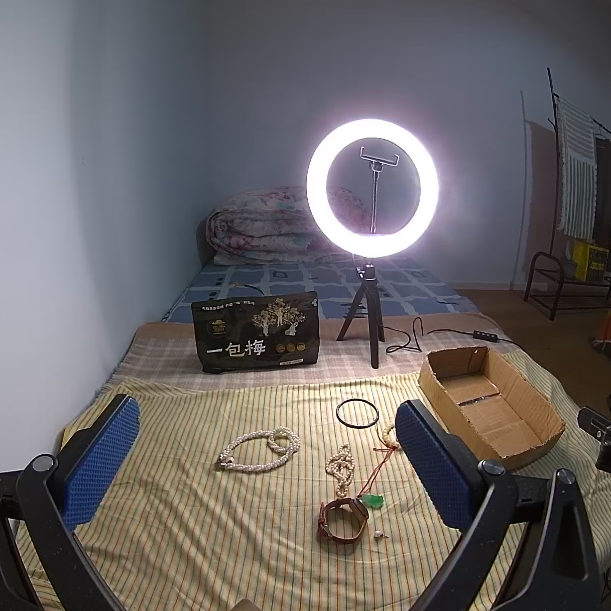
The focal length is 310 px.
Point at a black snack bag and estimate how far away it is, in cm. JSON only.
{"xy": [256, 332], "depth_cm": 58.3}
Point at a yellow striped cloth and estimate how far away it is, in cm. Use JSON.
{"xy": [188, 521], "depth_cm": 29.9}
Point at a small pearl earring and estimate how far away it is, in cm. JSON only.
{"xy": [379, 535], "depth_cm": 26.7}
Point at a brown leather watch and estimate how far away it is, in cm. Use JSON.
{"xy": [341, 519], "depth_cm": 30.0}
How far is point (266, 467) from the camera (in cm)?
37.8
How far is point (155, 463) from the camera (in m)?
0.38
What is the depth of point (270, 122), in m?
1.52
